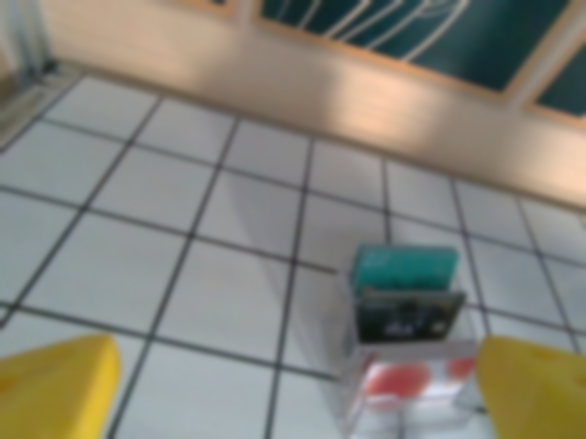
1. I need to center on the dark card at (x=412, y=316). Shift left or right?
right
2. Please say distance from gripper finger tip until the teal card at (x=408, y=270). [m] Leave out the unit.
0.210
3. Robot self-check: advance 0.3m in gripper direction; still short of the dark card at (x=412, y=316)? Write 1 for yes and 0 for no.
0
